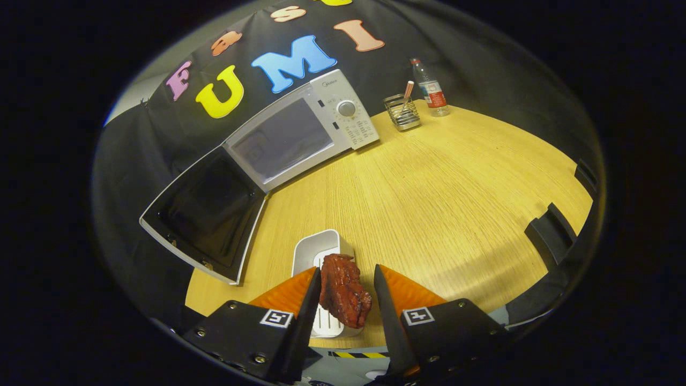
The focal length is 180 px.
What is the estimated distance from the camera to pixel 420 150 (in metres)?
0.328

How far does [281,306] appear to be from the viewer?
78 millimetres

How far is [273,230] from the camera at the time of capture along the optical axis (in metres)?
0.380

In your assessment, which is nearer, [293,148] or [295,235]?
[295,235]

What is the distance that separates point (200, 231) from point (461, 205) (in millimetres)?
440

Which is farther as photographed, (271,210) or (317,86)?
(271,210)

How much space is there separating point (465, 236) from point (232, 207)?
18.31 inches

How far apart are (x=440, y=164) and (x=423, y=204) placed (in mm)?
101

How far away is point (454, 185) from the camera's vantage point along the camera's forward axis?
22.3 centimetres

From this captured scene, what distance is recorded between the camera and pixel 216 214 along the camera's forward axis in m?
0.305

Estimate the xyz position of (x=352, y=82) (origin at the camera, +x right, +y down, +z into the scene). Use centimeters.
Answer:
(1.8, -60.3, 61.9)

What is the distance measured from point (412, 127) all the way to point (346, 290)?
0.470 metres

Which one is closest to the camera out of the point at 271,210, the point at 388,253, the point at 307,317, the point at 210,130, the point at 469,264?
the point at 307,317

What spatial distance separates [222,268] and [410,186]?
0.388 m

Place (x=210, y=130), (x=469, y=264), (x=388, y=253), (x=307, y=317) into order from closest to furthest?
(x=307, y=317)
(x=469, y=264)
(x=388, y=253)
(x=210, y=130)

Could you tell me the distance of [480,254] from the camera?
0.461 feet

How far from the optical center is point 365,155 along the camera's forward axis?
1.374ft

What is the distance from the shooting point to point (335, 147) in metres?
0.445

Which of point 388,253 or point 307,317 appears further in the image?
point 388,253

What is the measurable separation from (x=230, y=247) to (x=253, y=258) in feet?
0.212

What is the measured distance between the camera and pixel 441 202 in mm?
216

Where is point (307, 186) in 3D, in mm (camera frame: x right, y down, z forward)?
(-105, -41, 446)

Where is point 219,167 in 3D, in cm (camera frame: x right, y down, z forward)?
(-33.5, -9.7, 36.0)
